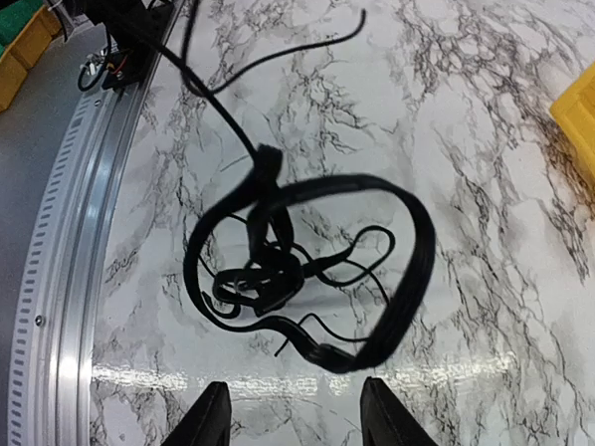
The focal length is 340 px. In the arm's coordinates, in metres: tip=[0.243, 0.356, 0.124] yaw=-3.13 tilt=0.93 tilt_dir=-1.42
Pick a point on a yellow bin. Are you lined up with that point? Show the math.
Yellow bin: at (583, 111)
Going straight down, the gripper lands at: (330, 388)
Offset right in the picture ≈ 0.219 m
Offset up in the picture ≈ 0.166 m
Picture right, in the arm's axes = (cos(yaw), sin(yaw)) = (cos(-3.13), sin(-3.13)) = (-1.000, -0.012)
Picture up, in the arm's axes = (-sin(yaw), cos(yaw)) = (0.012, -1.000)
Move = offset right × picture right + offset up × picture up = 0.219 × (-1.000, -0.012) + 0.166 × (0.012, -1.000) = (-0.217, -0.169) m
Goal = tip + move = (0.243, 0.356) + (-0.217, -0.169) = (0.026, 0.187) m
Length of the move = √((-0.217)² + (-0.169)²) = 0.275 m
Lined up (within 0.02 m)? 0.275 ≥ 0.02, so no
